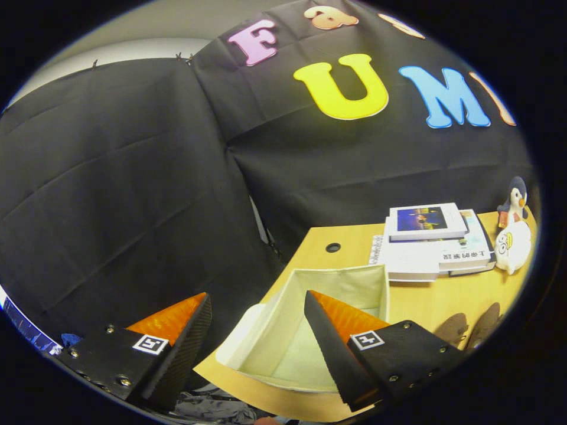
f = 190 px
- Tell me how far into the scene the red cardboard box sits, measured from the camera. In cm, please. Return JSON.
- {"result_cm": null}
- Point to a pale fabric storage box. Return JSON.
- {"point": [346, 280]}
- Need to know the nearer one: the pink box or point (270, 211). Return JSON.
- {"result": null}
